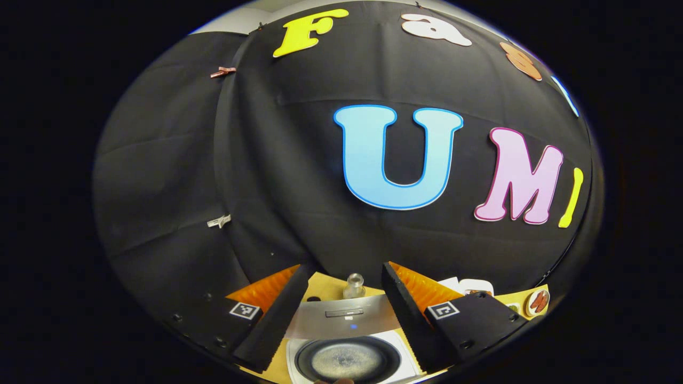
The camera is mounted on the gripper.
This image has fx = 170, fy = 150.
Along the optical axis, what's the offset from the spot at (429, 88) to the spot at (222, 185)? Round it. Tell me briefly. 26cm.
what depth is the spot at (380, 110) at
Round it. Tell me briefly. 38cm from the camera.
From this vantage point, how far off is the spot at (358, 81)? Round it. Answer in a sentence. Its depth is about 36cm.
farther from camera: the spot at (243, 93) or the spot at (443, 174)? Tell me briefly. Farther: the spot at (243, 93)
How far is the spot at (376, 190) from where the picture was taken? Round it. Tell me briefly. Depth: 45cm.
